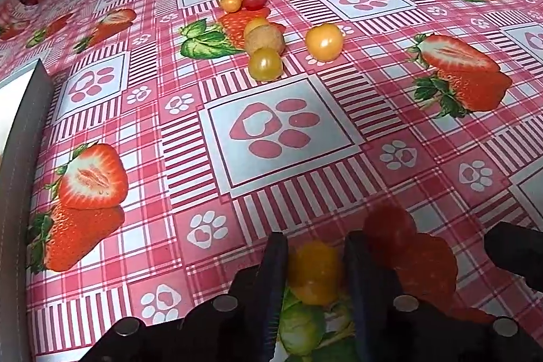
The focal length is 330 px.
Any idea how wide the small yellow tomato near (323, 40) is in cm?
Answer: 2.4 centimeters
